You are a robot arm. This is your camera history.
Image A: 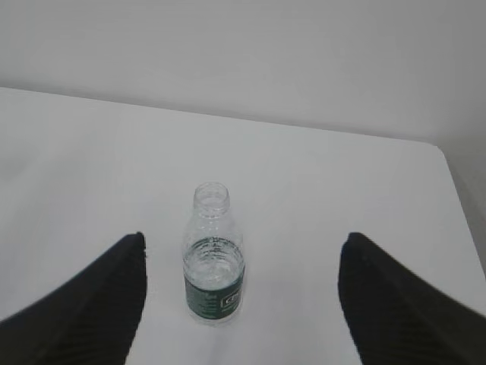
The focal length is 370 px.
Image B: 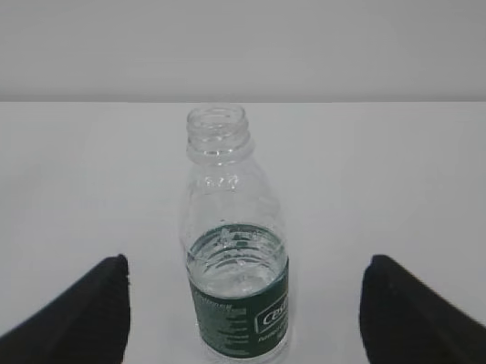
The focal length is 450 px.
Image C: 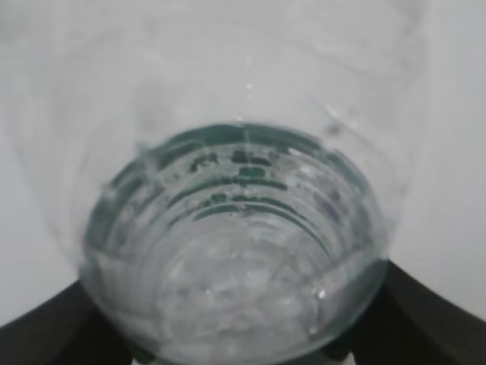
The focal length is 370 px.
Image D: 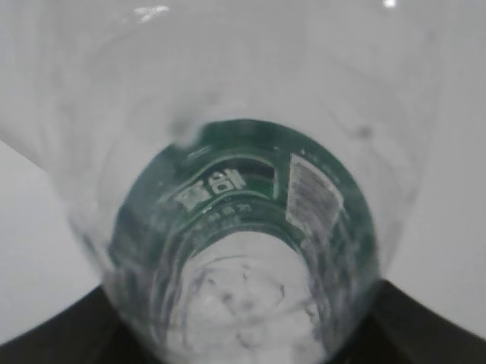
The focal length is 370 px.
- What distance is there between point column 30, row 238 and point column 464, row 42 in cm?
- Around 42.4 cm, point to point.
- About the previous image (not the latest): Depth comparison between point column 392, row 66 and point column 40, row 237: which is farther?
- Point column 392, row 66 is deeper.
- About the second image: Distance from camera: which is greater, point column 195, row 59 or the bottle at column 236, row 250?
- Point column 195, row 59 sits farther back.
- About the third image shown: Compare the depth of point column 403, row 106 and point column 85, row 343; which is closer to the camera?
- Point column 85, row 343, it seems.
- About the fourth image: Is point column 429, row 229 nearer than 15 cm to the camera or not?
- No.
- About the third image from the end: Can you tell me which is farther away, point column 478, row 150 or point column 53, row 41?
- It would be point column 53, row 41.
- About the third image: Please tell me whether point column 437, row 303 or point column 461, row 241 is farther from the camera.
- Point column 461, row 241 is further.
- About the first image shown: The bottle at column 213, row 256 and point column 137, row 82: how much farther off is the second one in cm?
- 34.3 cm behind.
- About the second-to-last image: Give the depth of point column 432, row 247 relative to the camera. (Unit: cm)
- I'd estimate 16.1 cm.
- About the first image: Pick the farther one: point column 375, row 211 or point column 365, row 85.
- I'd go with point column 365, row 85.
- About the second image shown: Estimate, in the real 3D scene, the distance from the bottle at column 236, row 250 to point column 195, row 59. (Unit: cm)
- 40.4 cm
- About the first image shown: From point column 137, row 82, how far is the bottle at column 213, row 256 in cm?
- Close to 44.7 cm.
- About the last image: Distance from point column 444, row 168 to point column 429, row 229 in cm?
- roughly 6.1 cm
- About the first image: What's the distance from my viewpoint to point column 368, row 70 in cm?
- The camera is 59.1 cm from point column 368, row 70.
